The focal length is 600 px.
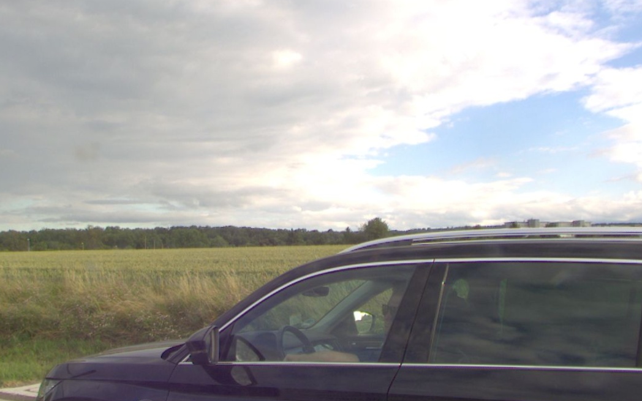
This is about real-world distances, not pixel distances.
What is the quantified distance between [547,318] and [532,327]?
15 centimetres

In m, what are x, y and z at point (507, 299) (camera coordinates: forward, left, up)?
(2.33, -0.68, -0.36)

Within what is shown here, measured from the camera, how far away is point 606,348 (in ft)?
7.22

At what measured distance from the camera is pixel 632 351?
83.7 inches

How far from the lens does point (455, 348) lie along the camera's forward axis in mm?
2398

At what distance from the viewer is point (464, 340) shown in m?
2.40

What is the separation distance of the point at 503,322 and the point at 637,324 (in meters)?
0.65

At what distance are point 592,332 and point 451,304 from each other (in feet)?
1.59

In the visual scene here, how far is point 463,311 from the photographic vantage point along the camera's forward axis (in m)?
2.40

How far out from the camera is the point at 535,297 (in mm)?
2361

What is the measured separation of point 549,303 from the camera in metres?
2.32

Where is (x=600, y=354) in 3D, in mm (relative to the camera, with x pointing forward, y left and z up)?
(2195, -953, -522)

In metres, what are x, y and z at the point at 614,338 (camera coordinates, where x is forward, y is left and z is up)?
(2.24, -1.01, -0.48)

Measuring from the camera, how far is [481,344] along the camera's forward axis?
236 cm

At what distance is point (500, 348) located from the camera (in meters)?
2.36

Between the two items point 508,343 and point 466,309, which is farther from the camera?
point 466,309

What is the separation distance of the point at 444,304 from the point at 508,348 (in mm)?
272

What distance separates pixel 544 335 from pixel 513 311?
151mm

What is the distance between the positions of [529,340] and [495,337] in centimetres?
18
